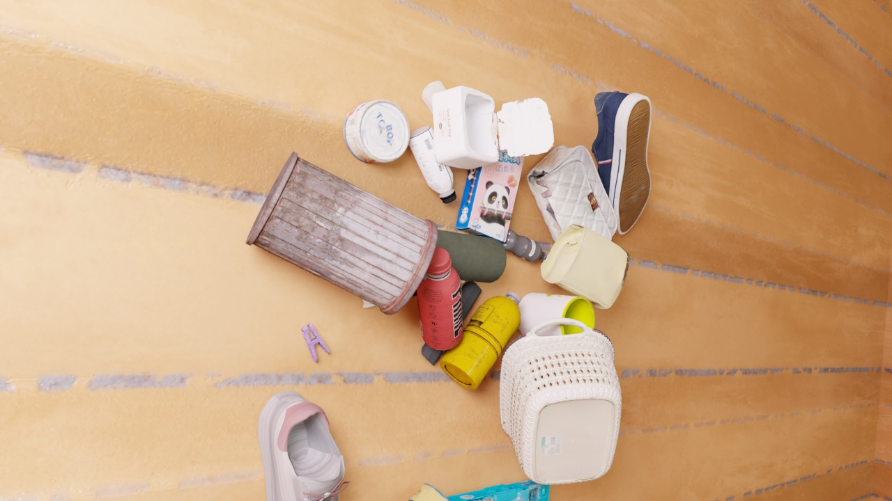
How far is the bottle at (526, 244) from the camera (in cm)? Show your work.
Opposite edges: (505, 240), (546, 256)
Actual size ~ 7.4 cm
Size in the image = sqrt((546 - 505)**2 + (256 - 240)**2) = 44 px
Focal length ~ 640 px
Depth = focal length * actual size / size in the image = 640 * 7.4 / 44 = 107.6 cm
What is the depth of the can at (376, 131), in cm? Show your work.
Opposite edges: (343, 131), (410, 131)
Actual size ~ 9.1 cm
Size in the image = 410 - 343 = 67 px
Depth = focal length * actual size / size in the image = 640 * 9.1 / 67 = 86.9 cm
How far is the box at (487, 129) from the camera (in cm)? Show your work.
Opposite edges: (432, 124), (553, 136)
Actual size ~ 18.1 cm
Size in the image = sqrt((553 - 432)**2 + (136 - 124)**2) = 122 px
Depth = focal length * actual size / size in the image = 640 * 18.1 / 122 = 95.0 cm
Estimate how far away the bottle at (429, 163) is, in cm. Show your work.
Opposite edges: (416, 129), (451, 202)
Actual size ~ 12.0 cm
Size in the image = sqrt((451 - 416)**2 + (202 - 129)**2) = 81 px
Depth = focal length * actual size / size in the image = 640 * 12.0 / 81 = 94.8 cm
